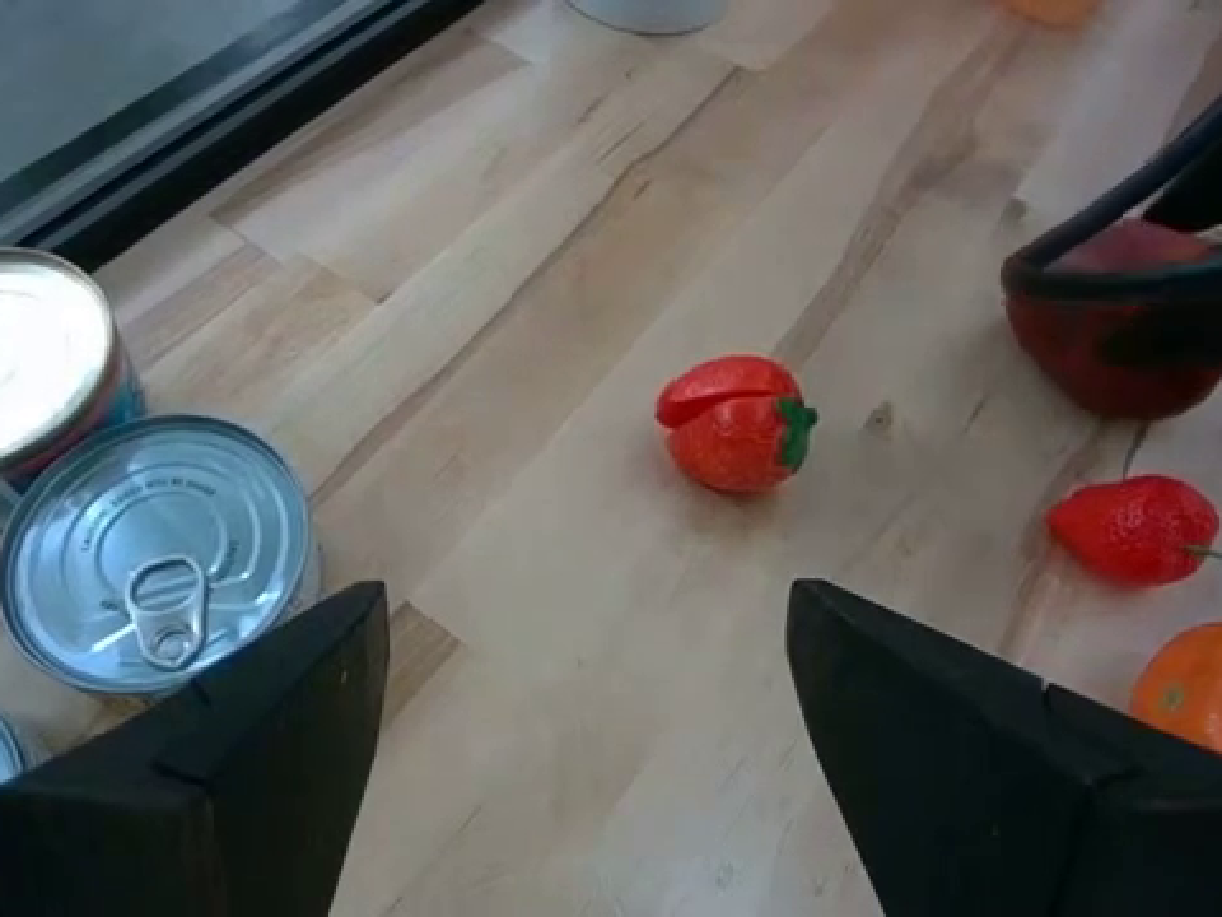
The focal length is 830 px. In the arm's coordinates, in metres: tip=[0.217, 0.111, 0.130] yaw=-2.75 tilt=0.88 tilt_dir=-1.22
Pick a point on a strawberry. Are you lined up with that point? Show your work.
Strawberry: at (1136, 526)
Where the gripper would land if lowered straight down: (532, 793)
Error right in the image ~ 0.190 m
Error up in the image ~ 0.076 m
Image right, in the arm's axes = (cos(yaw), sin(yaw)) = (cos(-2.75), sin(-2.75)) = (-0.924, -0.382)
Image up, in the arm's axes = (-sin(yaw), cos(yaw)) = (0.382, -0.924)
Move = error right * image right + error up * image up = 0.190 * (-0.924, -0.382) + 0.076 * (0.382, -0.924) = (-0.147, -0.143) m
New position = tip + move = (0.217, 0.111) + (-0.147, -0.143) = (0.070, -0.032) m
Distance to move = sqrt((-0.147)**2 + (-0.143)**2) = 0.205 m
Lined up (within 0.02 m)? 0.205 >= 0.02, so no
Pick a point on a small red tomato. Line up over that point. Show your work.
Small red tomato: at (734, 411)
Where the gripper would land if lowered straight down: (532, 793)
Error right in the image ~ 0.062 m
Error up in the image ~ 0.108 m
Image right, in the arm's axes = (cos(yaw), sin(yaw)) = (cos(-2.75), sin(-2.75)) = (-0.924, -0.382)
Image up, in the arm's axes = (-sin(yaw), cos(yaw)) = (0.382, -0.924)
Move = error right * image right + error up * image up = 0.062 * (-0.924, -0.382) + 0.108 * (0.382, -0.924) = (-0.016, -0.123) m
New position = tip + move = (0.217, 0.111) + (-0.016, -0.123) = (0.201, -0.012) m
Distance to move = sqrt((-0.016)**2 + (-0.123)**2) = 0.124 m
Lined up before the move (within 0.02 m)? 0.124 >= 0.02, so no
